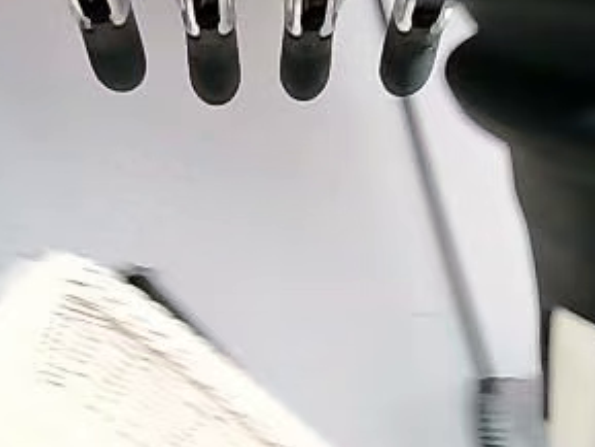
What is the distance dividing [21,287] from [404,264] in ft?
2.649

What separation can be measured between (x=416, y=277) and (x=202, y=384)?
2.356 ft

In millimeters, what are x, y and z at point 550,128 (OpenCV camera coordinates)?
(28, -10, 76)

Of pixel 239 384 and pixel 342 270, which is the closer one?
pixel 239 384

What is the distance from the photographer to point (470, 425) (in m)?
1.030

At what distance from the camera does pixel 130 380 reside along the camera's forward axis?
1.195 feet

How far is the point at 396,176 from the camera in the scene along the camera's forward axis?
42.85 inches

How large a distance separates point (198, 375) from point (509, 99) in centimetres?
32.4

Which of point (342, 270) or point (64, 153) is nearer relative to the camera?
point (64, 153)

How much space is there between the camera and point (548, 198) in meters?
0.084

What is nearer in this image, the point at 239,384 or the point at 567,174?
the point at 567,174

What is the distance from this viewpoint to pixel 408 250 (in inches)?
41.54

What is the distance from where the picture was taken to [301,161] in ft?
3.026

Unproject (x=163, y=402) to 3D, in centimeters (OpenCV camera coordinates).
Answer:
(-8.1, 10.9, 37.8)

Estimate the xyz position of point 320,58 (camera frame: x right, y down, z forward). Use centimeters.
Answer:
(0.6, -5.1, 20.6)

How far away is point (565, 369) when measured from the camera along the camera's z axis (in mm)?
99

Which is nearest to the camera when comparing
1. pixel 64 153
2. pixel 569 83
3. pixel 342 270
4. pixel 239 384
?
pixel 569 83

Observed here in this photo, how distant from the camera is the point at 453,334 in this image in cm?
107.8

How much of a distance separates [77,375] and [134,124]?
0.442 m

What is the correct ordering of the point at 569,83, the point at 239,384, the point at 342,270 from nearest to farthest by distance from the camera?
the point at 569,83
the point at 239,384
the point at 342,270

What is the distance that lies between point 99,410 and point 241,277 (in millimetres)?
417

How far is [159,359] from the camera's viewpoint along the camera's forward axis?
1.194 ft
